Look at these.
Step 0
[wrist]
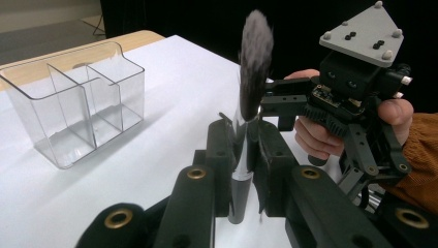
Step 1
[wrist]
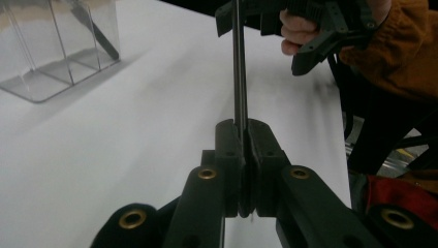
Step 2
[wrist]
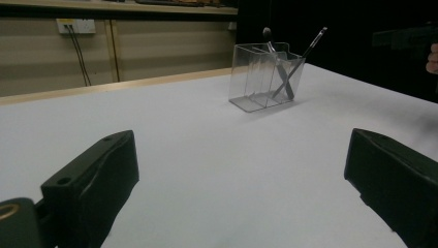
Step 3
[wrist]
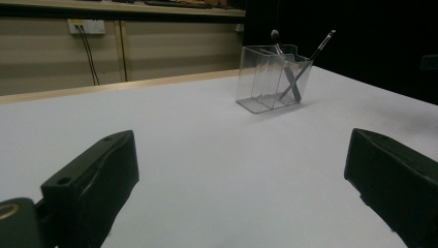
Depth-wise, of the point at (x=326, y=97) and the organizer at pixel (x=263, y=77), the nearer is the organizer at pixel (x=263, y=77).
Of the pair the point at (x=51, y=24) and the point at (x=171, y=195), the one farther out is the point at (x=51, y=24).
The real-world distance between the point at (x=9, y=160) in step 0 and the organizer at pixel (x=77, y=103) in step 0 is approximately 112 millimeters.
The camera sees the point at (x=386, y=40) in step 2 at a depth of 388 millimeters.
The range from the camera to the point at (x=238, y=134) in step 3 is 323 millimeters.
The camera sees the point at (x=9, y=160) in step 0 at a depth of 247 millimeters.
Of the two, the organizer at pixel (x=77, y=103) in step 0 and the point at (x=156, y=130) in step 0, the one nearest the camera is the organizer at pixel (x=77, y=103) in step 0.
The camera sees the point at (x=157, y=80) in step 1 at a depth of 296 millimeters.
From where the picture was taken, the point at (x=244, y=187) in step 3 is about 235 millimeters away.
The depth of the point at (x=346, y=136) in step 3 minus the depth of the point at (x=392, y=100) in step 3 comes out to -155 millimeters.
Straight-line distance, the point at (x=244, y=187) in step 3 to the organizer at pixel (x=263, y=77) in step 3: 190 millimeters.
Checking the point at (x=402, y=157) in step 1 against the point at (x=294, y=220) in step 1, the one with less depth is the point at (x=294, y=220) in step 1.
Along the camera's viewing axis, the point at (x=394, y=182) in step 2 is 71 millimeters out.
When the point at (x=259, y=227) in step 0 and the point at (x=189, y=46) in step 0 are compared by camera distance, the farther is the point at (x=189, y=46) in step 0.
